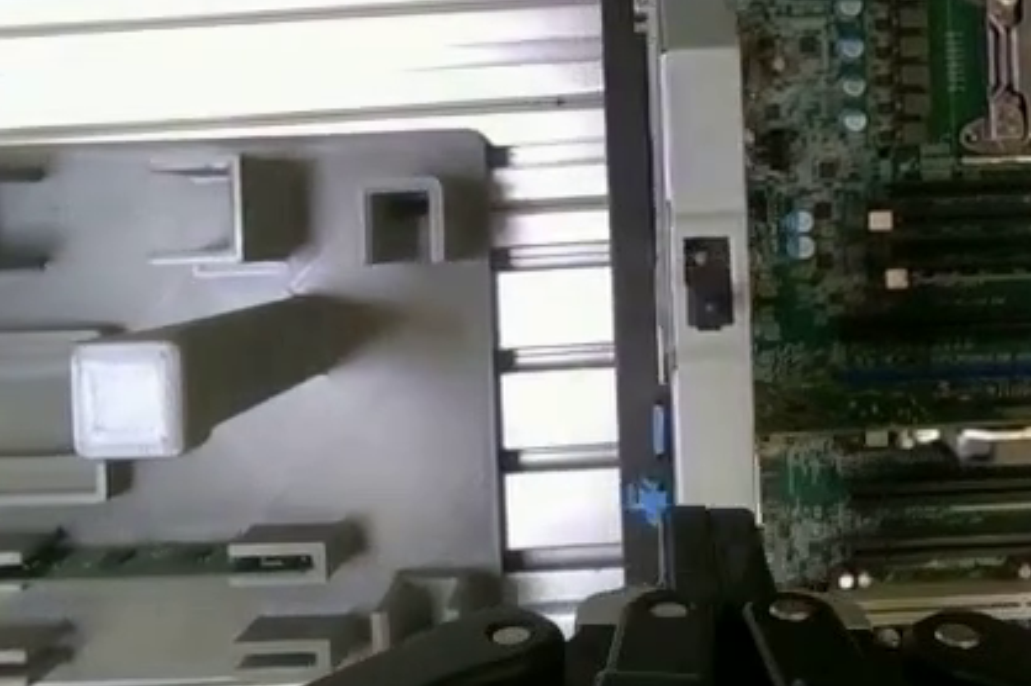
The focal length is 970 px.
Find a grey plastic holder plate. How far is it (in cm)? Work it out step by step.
Position in the image: (57, 250)
Edges: (183, 147), (203, 677)
Span in pixels = sqrt((203 - 183)^2 + (677 - 147)^2) = 530 px
Actual span: about 20.3 cm
Distance = focal length * actual span / span in pixels = 970 * 20.3 / 530 = 37.2 cm
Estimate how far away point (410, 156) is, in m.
0.369
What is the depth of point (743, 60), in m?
0.356
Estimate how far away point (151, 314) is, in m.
0.367
